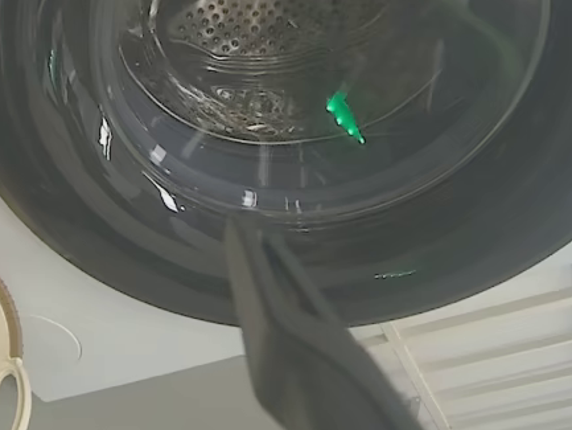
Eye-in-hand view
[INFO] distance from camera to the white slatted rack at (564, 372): 2036 millimeters
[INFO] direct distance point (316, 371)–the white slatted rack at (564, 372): 2103 millimeters
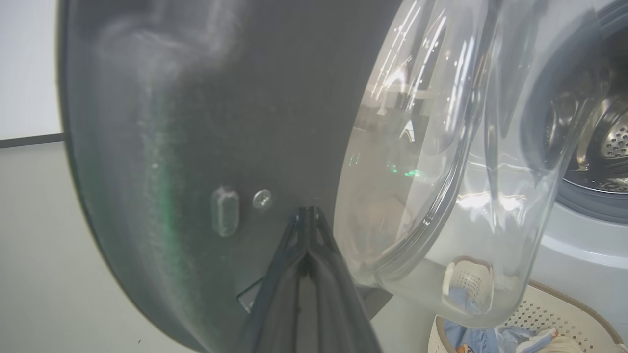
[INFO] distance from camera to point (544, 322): 460 millimeters
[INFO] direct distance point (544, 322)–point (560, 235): 200 millimeters
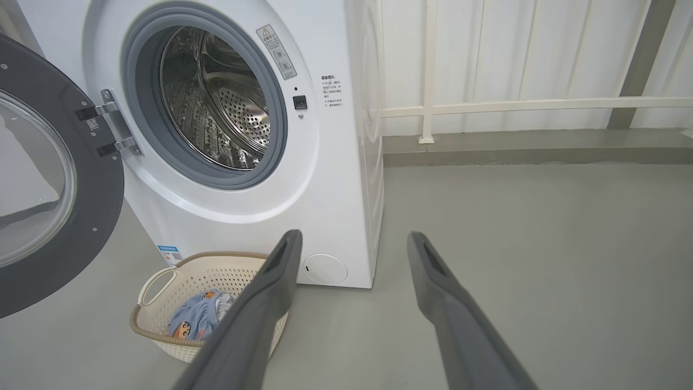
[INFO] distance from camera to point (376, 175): 691 millimeters
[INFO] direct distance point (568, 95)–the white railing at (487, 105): 310 millimeters
